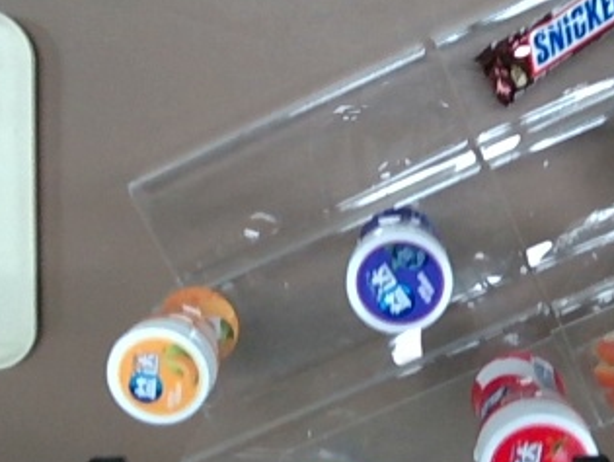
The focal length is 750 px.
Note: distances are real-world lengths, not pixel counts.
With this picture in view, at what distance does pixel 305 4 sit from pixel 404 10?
7.1 cm

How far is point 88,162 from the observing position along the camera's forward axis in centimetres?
57.6

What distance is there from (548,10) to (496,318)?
0.748 feet

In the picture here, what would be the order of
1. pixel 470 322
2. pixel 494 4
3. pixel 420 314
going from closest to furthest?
pixel 420 314 < pixel 494 4 < pixel 470 322

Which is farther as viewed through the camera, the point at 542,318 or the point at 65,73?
the point at 65,73

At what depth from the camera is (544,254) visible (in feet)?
1.771

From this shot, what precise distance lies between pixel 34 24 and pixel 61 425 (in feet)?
1.006

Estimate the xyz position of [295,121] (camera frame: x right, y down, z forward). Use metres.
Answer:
(-0.007, -0.079, 0.548)

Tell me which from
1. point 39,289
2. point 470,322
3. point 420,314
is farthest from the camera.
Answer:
point 39,289

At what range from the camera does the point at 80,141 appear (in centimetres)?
57.4

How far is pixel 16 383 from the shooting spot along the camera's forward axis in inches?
24.33

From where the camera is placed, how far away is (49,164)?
1.905 ft

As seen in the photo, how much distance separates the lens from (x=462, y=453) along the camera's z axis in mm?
426

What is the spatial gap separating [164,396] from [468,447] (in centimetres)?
17.1

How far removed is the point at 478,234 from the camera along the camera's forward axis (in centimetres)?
54.4

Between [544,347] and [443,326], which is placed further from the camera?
[443,326]

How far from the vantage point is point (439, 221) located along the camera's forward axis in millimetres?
547

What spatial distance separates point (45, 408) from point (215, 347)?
25.0 centimetres

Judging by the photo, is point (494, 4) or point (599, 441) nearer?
point (494, 4)

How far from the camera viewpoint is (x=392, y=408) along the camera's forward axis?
42.6 cm

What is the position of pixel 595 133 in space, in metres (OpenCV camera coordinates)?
(0.208, -0.070, 0.518)

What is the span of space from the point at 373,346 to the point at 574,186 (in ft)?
0.628

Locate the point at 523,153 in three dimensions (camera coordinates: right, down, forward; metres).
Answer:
(0.157, -0.056, 0.528)
